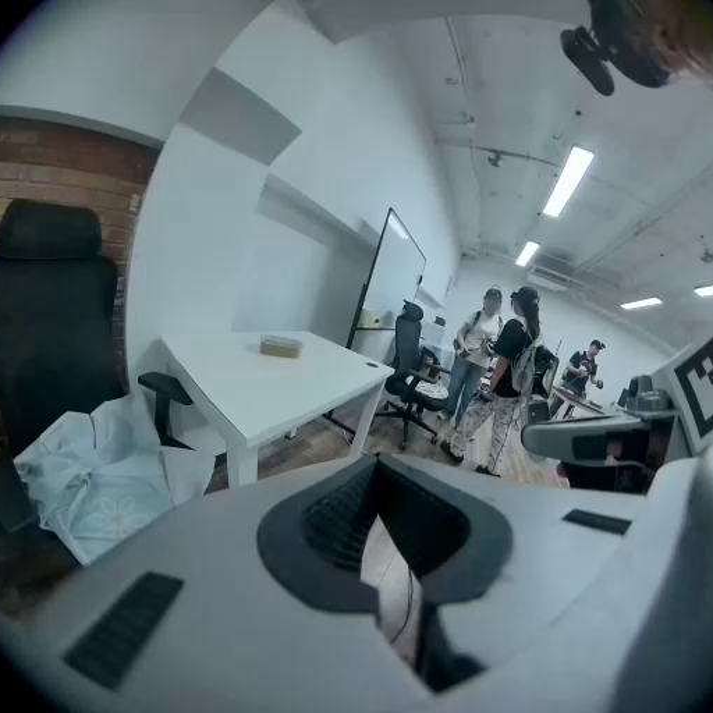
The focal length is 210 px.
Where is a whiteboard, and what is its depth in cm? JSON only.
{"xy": [398, 266], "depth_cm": 171.4}
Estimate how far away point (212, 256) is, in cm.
62.9
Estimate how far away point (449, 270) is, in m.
4.09
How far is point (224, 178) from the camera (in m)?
0.53
